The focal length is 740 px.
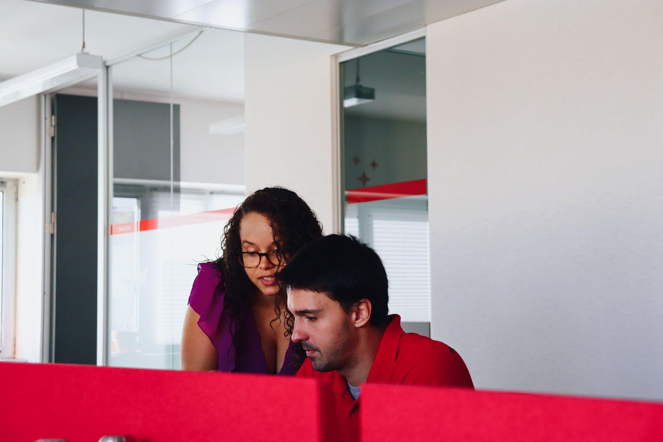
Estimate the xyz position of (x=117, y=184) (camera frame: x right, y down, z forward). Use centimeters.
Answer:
(-155, -27, 531)

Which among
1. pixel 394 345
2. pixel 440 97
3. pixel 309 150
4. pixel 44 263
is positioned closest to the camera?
pixel 394 345

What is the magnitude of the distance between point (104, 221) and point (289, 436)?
4668mm

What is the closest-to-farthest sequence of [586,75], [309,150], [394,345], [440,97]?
[394,345] < [586,75] < [440,97] < [309,150]

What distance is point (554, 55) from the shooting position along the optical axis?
9.54 ft

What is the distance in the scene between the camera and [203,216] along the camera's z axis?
4691 millimetres

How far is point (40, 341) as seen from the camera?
6043mm

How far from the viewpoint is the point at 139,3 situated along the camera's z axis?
2.89 meters

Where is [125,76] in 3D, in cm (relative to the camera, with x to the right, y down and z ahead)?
(-148, -104, 527)

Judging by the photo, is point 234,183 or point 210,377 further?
point 234,183

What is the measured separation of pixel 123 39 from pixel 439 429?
4683mm

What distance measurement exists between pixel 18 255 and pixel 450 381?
5465 mm

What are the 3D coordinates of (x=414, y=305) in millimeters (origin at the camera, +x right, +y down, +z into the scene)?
(398, 408, 3541)

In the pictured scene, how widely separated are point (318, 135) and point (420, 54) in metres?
0.75

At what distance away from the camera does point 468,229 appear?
319 cm

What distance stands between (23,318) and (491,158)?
4.63 metres

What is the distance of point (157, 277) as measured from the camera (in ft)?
16.3

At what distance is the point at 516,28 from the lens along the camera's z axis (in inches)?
119

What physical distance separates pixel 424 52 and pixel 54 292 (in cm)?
405

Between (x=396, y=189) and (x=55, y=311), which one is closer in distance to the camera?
(x=396, y=189)

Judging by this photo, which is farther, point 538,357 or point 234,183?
point 234,183

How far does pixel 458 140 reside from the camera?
10.7 feet

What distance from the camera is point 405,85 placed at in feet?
11.8
